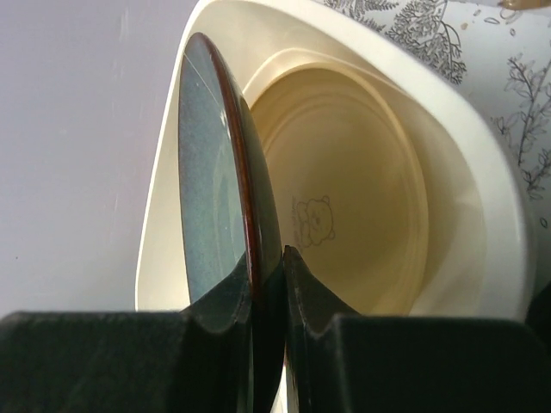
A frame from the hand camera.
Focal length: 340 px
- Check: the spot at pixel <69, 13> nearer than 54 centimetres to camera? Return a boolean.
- True
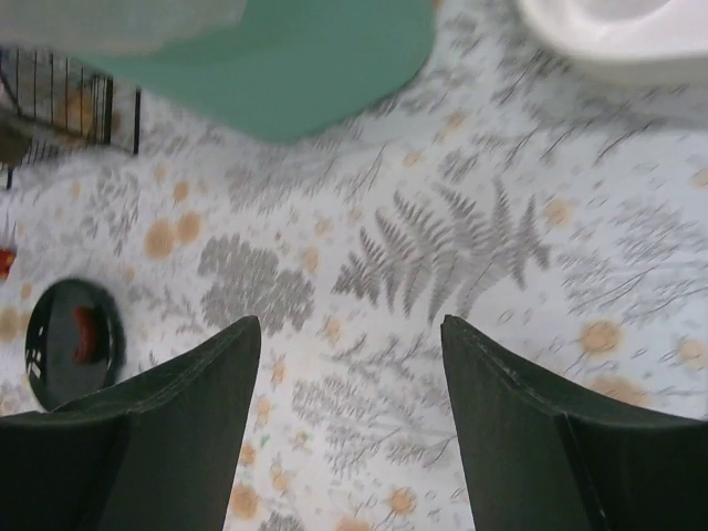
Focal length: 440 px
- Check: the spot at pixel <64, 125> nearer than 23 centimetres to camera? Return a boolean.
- False
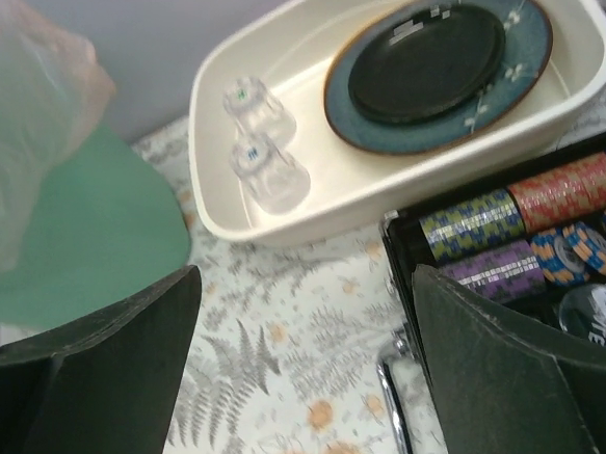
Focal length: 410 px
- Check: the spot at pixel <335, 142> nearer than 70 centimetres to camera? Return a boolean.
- True
